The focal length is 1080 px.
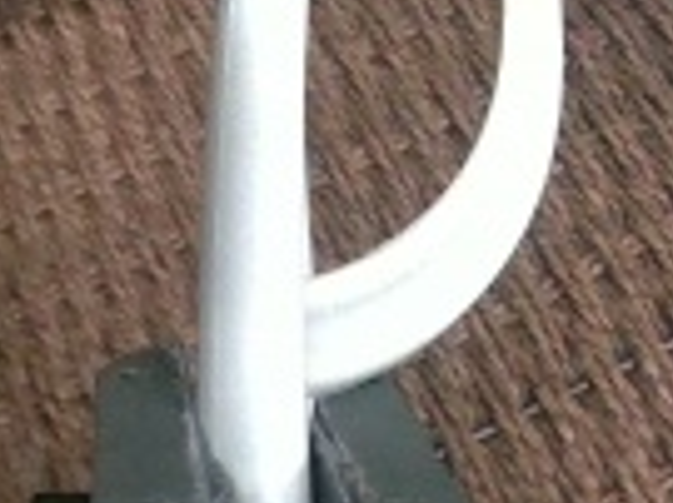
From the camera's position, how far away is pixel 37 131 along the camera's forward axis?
286 millimetres

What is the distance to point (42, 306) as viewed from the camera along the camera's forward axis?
26.5 cm

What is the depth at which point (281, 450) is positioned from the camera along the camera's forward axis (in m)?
0.091

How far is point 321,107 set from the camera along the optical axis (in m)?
0.290

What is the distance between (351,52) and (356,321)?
0.195 meters

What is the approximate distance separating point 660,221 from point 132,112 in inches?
5.30

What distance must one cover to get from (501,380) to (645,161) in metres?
0.067

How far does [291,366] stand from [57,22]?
0.230 m

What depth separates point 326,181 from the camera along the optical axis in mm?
281

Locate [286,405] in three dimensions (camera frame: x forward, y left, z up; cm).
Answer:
(9.4, 0.4, -1.3)

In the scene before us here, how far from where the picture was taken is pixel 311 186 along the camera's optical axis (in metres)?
0.280

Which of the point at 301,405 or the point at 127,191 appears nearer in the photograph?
the point at 301,405

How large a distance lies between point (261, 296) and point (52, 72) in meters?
0.216

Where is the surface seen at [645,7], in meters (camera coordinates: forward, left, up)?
(0.303, -0.077, 0.061)

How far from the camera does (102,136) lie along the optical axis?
0.286m

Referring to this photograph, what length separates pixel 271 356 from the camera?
0.312 ft

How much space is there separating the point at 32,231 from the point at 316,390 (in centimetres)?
18.8

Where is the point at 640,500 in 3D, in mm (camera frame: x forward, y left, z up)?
(252, -66, -56)

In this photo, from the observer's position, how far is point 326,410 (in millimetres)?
99
